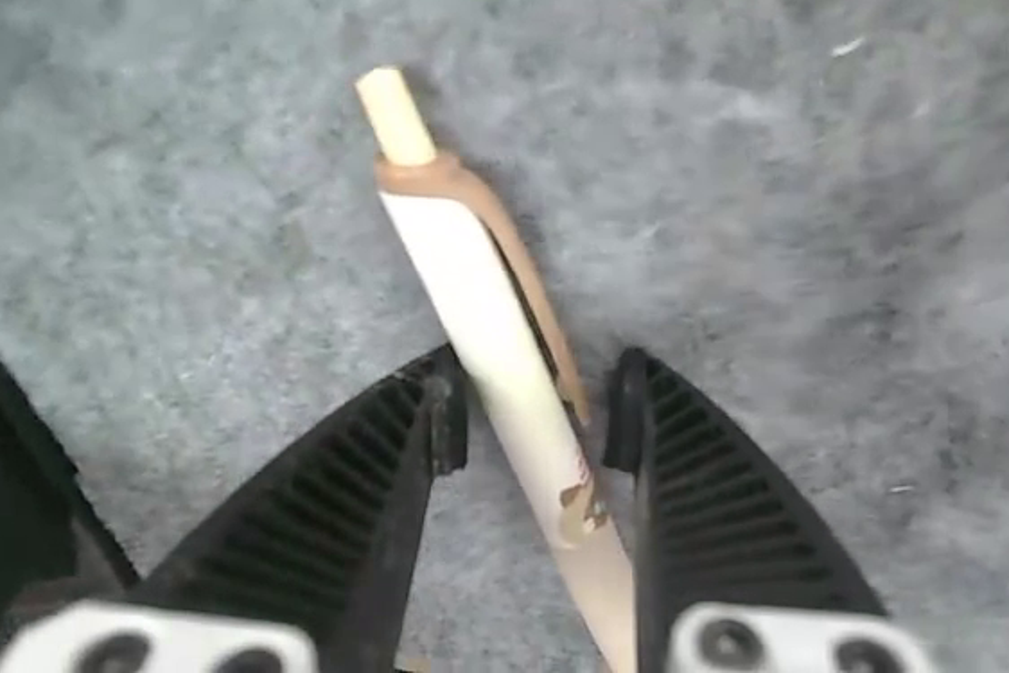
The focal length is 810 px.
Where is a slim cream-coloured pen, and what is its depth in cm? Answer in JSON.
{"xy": [455, 228], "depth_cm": 10.8}
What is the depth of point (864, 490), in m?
0.134
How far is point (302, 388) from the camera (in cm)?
12.7
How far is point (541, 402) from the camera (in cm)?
12.1
